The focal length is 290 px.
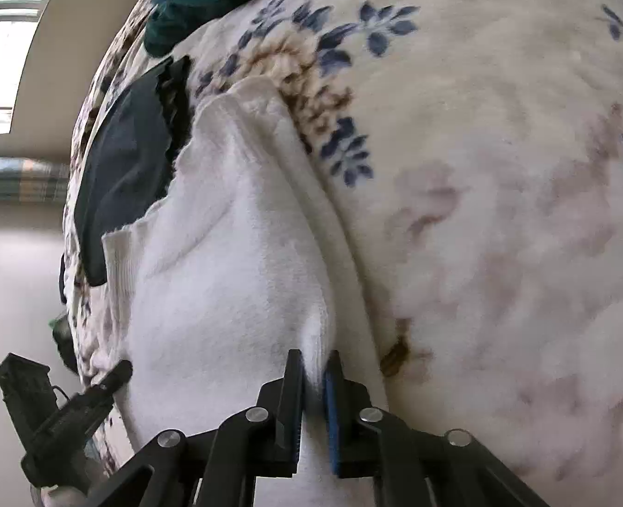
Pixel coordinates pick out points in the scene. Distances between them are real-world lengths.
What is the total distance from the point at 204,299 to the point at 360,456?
0.10m

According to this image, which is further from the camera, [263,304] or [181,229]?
[181,229]

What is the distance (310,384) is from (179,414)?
4.00 inches

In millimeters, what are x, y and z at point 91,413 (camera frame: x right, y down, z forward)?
(-189, 127, 155)

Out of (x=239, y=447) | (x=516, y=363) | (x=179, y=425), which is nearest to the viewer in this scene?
(x=239, y=447)

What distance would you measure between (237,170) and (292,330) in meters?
0.08

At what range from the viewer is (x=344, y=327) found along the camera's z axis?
10.4 cm

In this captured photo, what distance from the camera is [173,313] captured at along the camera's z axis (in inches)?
5.80

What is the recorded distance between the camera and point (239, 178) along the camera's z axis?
12.4 cm

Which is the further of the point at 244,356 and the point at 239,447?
the point at 244,356

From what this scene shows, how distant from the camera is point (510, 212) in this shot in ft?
0.33

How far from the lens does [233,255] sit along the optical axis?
4.82 inches

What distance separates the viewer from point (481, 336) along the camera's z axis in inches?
4.03

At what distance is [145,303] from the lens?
17.2 cm

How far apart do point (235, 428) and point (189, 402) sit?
9.4cm

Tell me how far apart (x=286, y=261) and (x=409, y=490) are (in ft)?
0.28

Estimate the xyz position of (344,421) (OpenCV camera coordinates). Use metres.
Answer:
(0.009, 0.045, 0.066)

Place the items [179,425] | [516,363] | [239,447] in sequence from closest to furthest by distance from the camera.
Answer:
[239,447]
[516,363]
[179,425]

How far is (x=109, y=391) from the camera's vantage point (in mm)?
176

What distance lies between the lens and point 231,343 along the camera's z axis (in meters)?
0.12

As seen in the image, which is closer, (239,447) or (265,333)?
(239,447)

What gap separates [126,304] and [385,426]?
0.21 meters

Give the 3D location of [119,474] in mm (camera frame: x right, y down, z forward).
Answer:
(-49, 52, 41)
